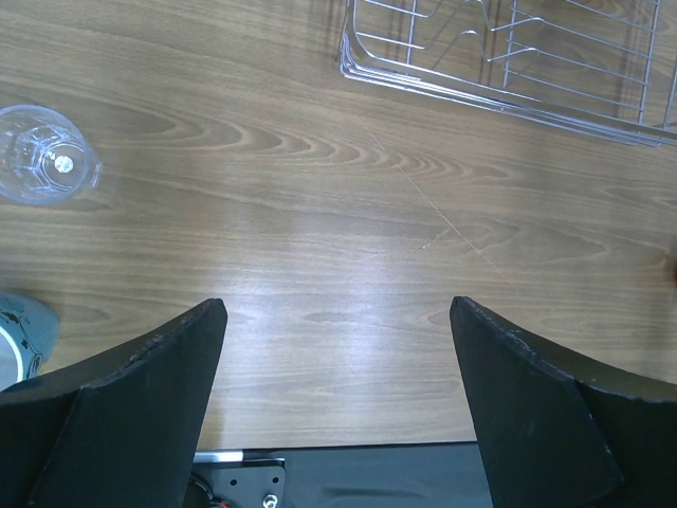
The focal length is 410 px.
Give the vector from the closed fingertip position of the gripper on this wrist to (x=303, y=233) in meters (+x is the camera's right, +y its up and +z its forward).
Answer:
(-0.036, 0.040, 0.248)

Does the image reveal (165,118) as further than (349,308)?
No

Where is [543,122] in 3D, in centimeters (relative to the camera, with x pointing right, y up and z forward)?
(22.7, 15.2, 46.4)

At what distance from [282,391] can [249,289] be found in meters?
0.107

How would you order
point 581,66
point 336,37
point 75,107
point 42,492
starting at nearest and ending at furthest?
point 42,492
point 75,107
point 336,37
point 581,66

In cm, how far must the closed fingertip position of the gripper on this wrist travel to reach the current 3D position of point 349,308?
27.1

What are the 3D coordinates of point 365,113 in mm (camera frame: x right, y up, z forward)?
(23, 140, 404)

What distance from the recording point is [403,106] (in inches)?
16.31

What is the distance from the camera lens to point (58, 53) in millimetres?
325

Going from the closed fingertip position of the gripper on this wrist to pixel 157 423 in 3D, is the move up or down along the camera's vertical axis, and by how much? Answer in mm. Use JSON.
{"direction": "down", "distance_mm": 21}

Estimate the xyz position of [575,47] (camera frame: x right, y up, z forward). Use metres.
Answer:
(0.268, 0.240, 0.468)

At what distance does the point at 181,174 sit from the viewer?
36.0cm

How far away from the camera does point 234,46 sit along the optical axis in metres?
0.363

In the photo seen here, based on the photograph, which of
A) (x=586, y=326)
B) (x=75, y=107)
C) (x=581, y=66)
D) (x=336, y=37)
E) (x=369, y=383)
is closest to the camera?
(x=75, y=107)

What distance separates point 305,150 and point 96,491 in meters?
0.346

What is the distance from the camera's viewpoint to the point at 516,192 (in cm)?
46.4

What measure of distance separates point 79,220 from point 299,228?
186 millimetres

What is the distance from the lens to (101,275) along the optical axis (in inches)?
13.75

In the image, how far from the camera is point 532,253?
47.9 cm

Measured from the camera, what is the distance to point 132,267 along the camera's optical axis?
0.356 metres

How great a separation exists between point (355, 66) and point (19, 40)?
0.270 metres

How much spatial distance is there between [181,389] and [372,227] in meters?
0.324

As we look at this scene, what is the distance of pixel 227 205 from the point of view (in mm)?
374

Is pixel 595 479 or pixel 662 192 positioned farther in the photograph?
pixel 662 192

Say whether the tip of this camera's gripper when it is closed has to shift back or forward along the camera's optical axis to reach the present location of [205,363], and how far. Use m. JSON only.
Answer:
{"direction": "back", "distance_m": 0.022}

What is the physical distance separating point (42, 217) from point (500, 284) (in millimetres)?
451

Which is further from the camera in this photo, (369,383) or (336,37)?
(369,383)
